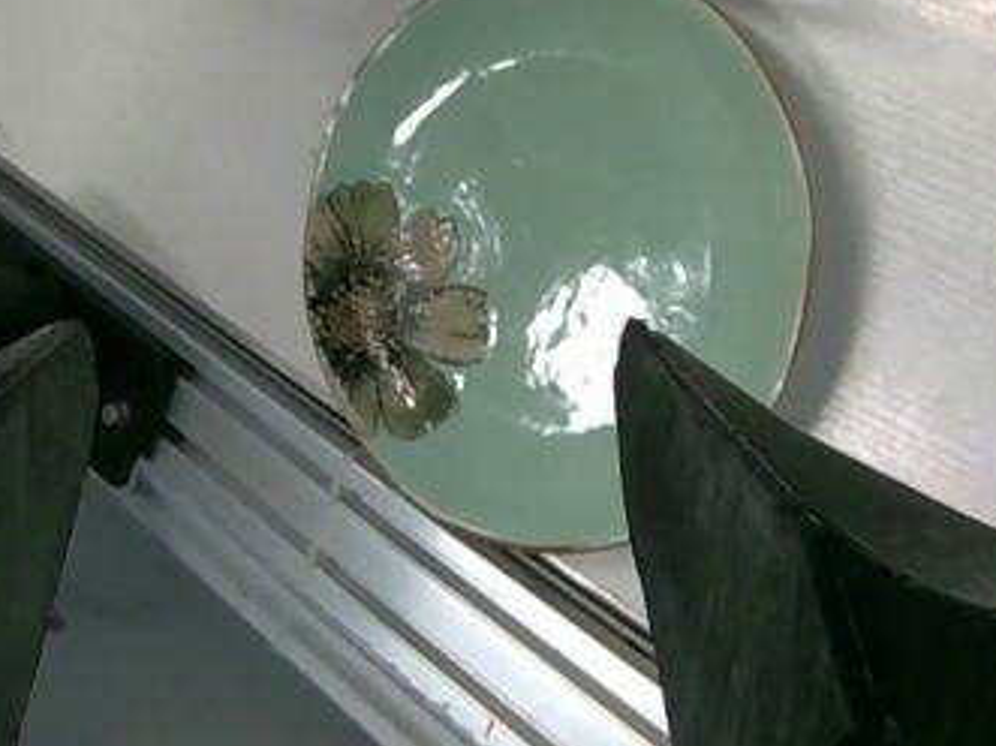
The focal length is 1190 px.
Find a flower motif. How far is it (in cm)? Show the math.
Pixel: (389, 320)
Opposite edges: (346, 184), (441, 421)
Apparent size = sqrt((441 - 346)^2 + (421 - 184)^2) = 255 px
Physical size ≈ 9.7 cm
Distance from the camera = focal length * physical size / apparent size = 1190 * 9.7 / 255 = 45.3 cm
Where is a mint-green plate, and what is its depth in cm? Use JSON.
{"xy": [564, 157], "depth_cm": 40.6}
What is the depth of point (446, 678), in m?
0.429
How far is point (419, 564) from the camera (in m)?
0.440
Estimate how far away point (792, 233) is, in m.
0.341
